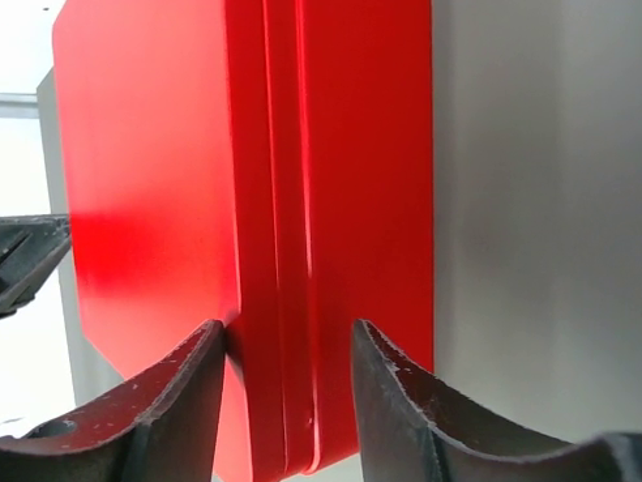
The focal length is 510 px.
Q1. What is the depth value of the spot at pixel (x=422, y=385) (inches)?
A1. Looks like 3.7 inches.

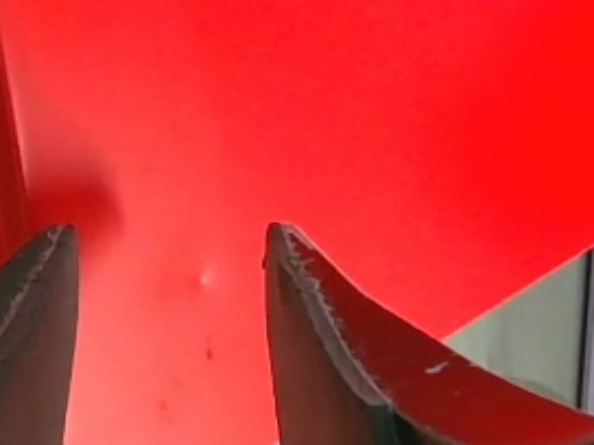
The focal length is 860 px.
Q2. What is the depth value of the spot at pixel (x=226, y=214) (inches)?
A2. Looks like 7.2 inches.

